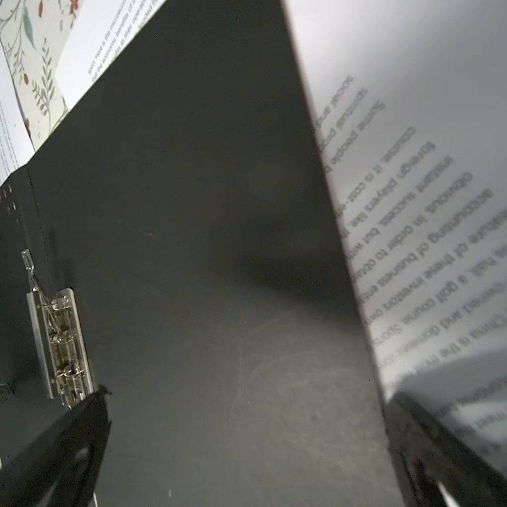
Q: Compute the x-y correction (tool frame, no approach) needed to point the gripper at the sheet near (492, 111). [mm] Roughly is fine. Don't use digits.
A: Sixty-five millimetres right, eighty-four millimetres up
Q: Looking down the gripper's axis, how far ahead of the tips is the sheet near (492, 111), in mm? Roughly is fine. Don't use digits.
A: Nineteen millimetres
